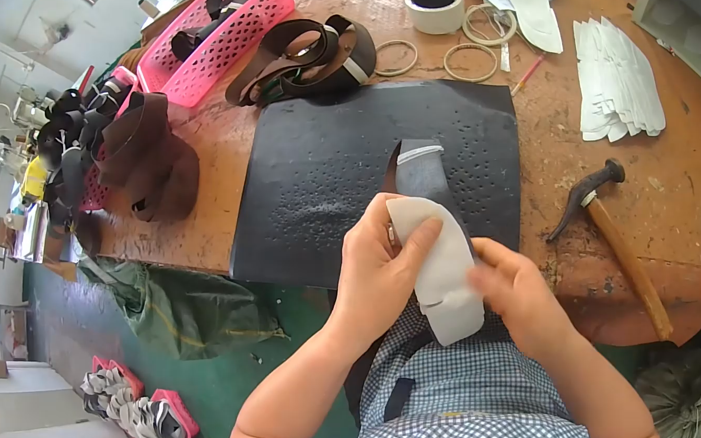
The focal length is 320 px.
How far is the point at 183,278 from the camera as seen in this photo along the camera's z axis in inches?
39.93

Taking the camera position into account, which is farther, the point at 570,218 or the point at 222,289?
the point at 222,289

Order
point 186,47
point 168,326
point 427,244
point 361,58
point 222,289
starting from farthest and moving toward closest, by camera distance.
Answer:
point 222,289, point 168,326, point 186,47, point 361,58, point 427,244

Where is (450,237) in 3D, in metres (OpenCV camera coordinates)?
(0.084, 0.015, 0.261)

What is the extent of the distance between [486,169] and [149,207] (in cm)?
57.1

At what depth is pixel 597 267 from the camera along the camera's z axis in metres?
0.30

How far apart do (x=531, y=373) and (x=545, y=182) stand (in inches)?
9.78

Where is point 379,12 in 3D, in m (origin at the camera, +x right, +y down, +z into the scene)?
(0.045, -0.417, 0.543)

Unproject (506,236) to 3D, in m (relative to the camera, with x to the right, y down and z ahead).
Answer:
(0.180, 0.017, 0.341)

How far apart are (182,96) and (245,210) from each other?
0.37m

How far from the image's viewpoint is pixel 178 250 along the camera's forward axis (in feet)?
1.86

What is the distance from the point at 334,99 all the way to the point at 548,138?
327 mm

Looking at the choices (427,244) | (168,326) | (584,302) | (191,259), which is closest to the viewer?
(427,244)

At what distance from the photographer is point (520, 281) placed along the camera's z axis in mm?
243

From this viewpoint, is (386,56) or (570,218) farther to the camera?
(386,56)

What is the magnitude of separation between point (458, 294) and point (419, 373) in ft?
0.64

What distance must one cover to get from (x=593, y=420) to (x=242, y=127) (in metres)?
0.70

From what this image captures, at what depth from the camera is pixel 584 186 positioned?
0.31 m

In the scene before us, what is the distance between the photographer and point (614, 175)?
306mm

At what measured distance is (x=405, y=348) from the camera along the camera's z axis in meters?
0.45

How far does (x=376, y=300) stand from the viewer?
9.19 inches

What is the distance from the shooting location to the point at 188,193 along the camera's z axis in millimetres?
557

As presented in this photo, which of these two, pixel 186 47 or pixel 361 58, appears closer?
pixel 361 58
